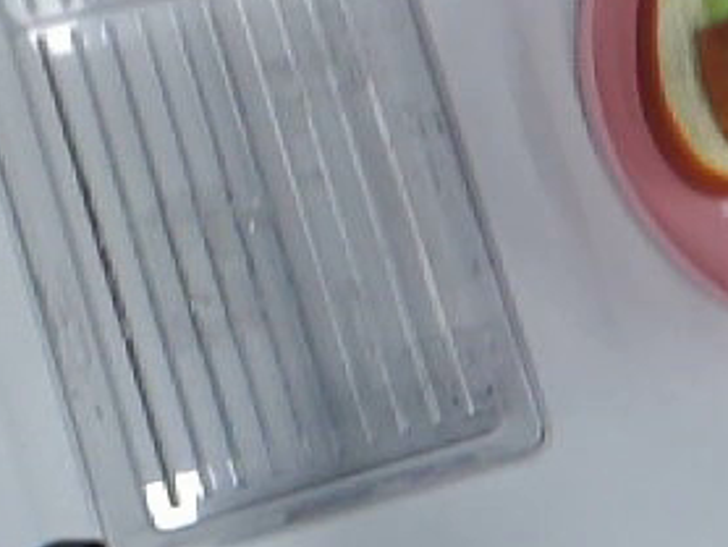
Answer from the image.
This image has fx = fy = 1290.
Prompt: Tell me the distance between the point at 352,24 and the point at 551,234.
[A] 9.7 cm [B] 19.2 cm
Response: A

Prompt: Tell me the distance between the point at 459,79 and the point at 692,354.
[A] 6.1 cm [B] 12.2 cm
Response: B

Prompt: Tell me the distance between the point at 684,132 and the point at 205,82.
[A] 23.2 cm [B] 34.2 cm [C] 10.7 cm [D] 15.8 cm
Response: D

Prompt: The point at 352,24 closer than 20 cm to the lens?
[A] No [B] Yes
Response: A

